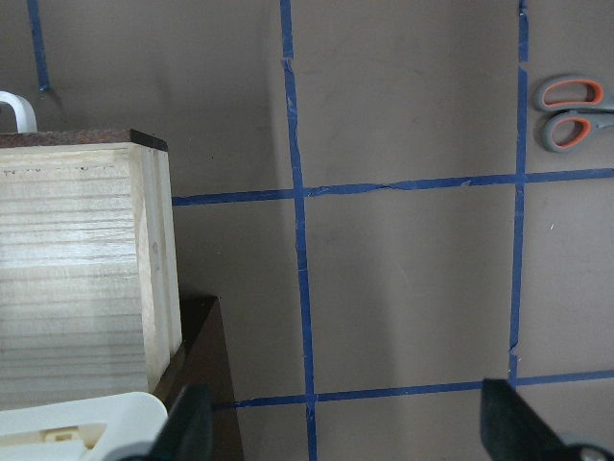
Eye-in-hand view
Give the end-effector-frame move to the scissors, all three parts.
27.3 centimetres to the right, 14.2 centimetres up and 31.8 centimetres forward.
